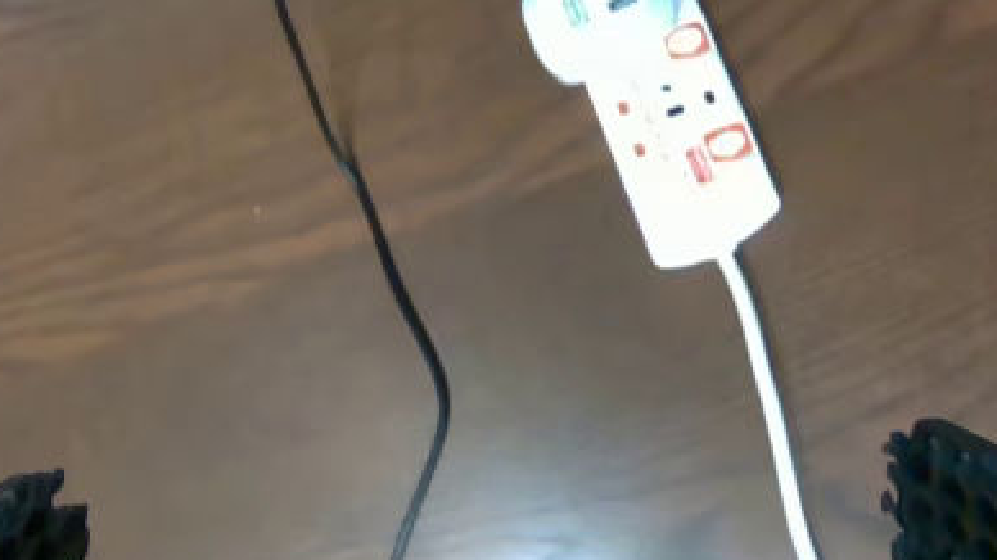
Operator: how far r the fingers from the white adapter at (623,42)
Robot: 31.7 cm.
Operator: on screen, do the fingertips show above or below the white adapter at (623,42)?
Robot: Below.
